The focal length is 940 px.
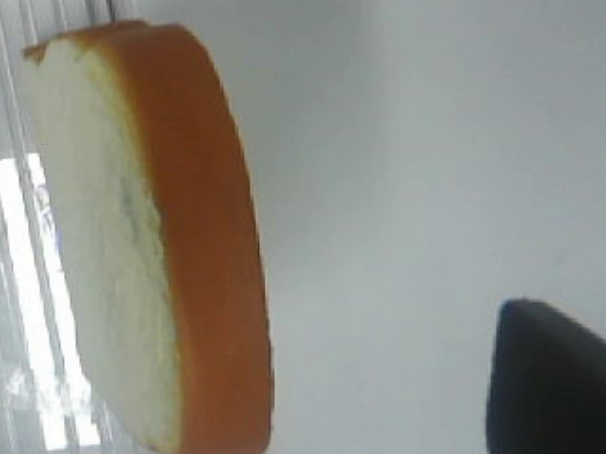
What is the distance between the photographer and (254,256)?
187mm

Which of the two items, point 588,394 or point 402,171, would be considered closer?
point 588,394

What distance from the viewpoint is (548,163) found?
1.023 ft

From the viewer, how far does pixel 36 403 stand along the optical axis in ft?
1.061

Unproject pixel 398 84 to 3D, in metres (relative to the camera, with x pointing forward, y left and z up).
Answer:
(0.306, -0.030, 0.046)

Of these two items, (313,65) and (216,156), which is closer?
(216,156)

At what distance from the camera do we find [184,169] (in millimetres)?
182

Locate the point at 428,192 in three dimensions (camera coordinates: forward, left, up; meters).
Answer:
(0.313, -0.040, 0.012)

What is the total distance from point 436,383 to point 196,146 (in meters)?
0.167

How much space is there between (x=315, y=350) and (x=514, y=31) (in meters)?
0.121

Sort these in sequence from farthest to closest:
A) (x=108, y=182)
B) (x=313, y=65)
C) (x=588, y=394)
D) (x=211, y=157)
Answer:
(x=313, y=65), (x=108, y=182), (x=211, y=157), (x=588, y=394)

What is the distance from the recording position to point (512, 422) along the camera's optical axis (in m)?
0.118

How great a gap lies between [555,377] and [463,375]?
0.725ft

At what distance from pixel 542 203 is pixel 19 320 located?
176mm

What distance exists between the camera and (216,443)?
0.648 feet

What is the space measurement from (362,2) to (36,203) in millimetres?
126

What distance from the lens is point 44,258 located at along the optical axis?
1.033 feet

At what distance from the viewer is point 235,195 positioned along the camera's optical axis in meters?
0.186

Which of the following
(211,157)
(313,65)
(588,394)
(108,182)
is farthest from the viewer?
(313,65)

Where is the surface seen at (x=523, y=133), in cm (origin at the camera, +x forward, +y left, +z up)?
(31.0, -6.9, 3.0)

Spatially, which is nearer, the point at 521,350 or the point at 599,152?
the point at 521,350

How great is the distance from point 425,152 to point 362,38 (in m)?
0.042

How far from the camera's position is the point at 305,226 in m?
0.314
